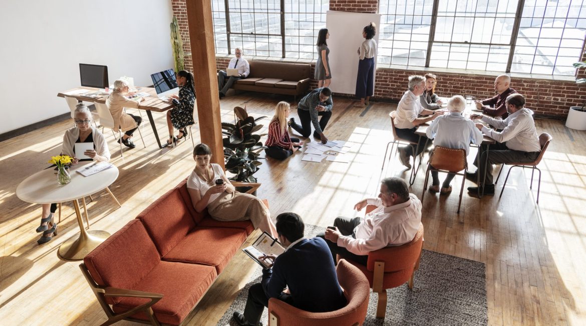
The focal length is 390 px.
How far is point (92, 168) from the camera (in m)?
4.164
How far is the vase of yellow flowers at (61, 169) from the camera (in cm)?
383.2
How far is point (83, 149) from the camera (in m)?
4.453
